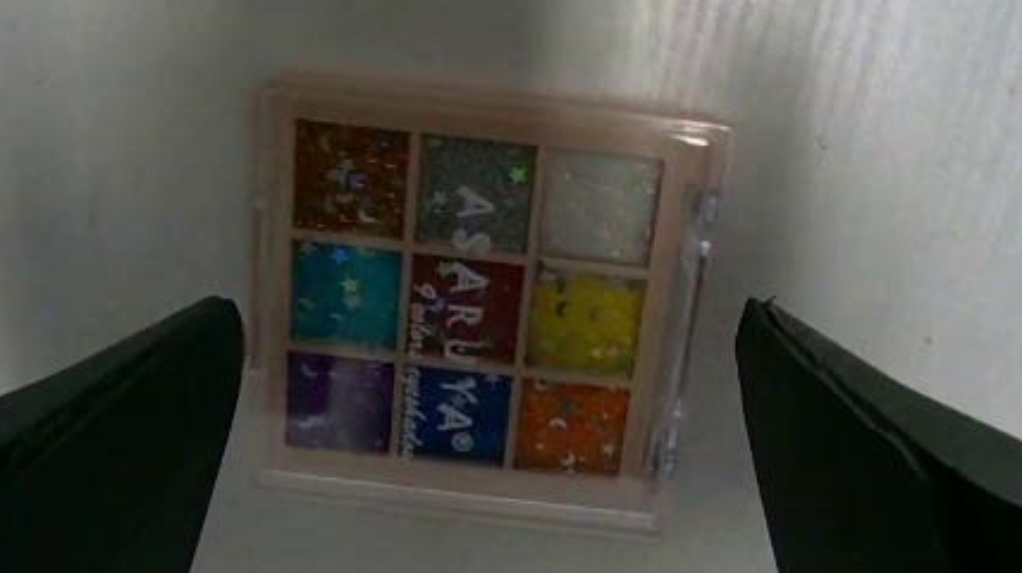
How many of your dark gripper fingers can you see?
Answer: I can see two gripper fingers.
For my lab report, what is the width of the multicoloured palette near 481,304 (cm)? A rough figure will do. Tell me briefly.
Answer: The real width of the multicoloured palette near 481,304 is roughly 7cm.
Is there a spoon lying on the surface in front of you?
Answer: No, there's no spoon.
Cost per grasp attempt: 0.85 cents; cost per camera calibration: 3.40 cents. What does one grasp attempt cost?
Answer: 0.85 cents.
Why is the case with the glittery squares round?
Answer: It isn't round; it's square.
